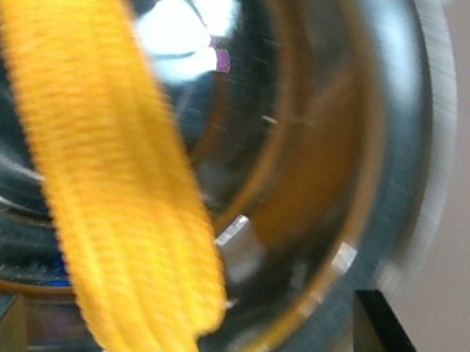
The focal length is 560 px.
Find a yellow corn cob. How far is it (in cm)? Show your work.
Pixel: (103, 137)
Endpoints: (33, 159), (172, 115)
Span in the image = sqrt((172 - 33)**2 + (159 - 115)**2) = 146 px
True span ~ 4.9 cm
Depth = focal length * true span / span in the image = 560 * 4.9 / 146 = 18.8 cm
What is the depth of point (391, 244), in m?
0.198
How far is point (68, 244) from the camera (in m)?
0.184
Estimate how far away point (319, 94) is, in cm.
23.2
